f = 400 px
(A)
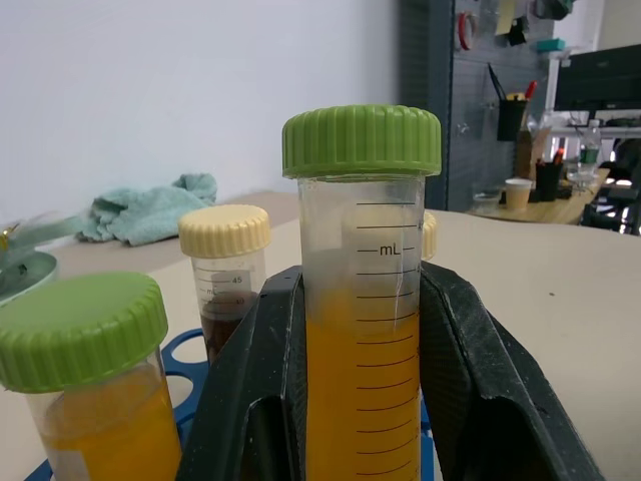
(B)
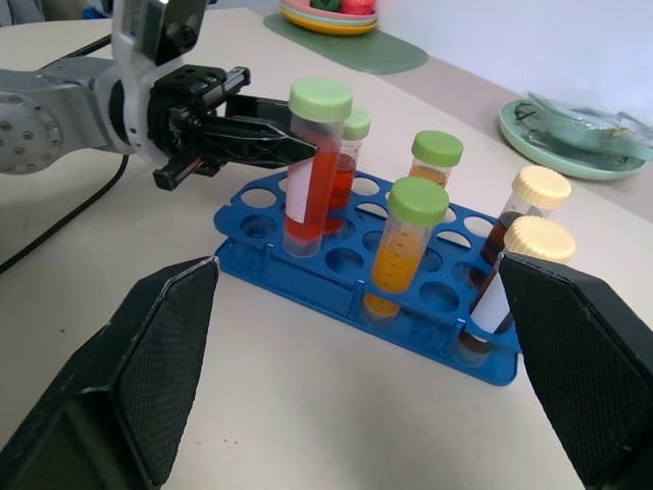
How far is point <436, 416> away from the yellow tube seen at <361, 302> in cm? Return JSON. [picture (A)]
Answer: {"answer_cm": 2.5}
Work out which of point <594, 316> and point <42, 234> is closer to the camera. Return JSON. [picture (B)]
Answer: {"answer": "point <594, 316>"}
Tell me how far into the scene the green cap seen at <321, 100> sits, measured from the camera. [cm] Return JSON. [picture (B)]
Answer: {"answer_cm": 21.8}
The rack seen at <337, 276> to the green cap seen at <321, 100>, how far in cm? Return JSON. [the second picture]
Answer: {"answer_cm": 11.3}
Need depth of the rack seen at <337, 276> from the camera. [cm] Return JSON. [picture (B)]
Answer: {"answer_cm": 27.4}
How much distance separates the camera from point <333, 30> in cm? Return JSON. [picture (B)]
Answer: {"answer_cm": 72.2}
